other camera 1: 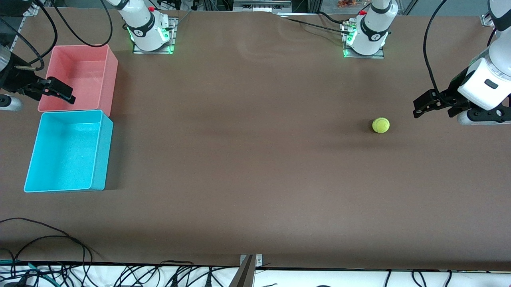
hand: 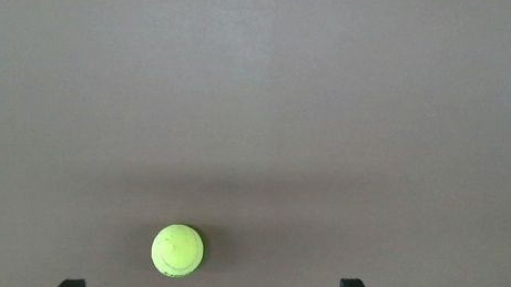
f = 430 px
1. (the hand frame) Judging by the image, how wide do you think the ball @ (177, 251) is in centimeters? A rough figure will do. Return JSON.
{"answer_cm": 7}
